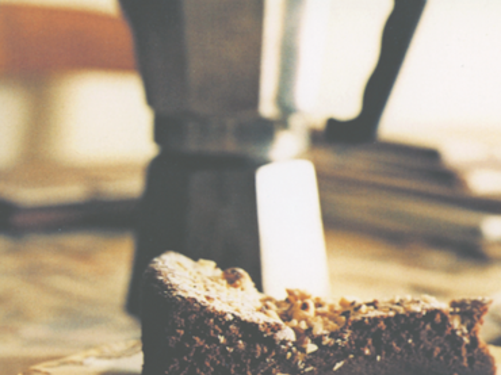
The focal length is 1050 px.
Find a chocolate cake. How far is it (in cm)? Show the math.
Location: (303, 344)
Edge pixels: (144, 333), (493, 363)
Span in pixels = sqrt((493 - 144)^2 + (363 - 333)^2) = 350 px
Real span ≈ 11.5 cm
Distance = focal length * real span / span in pixels = 1050 * 11.5 / 350 = 34.5 cm
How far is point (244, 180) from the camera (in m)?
0.422
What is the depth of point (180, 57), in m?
0.407
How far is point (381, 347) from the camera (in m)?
0.351
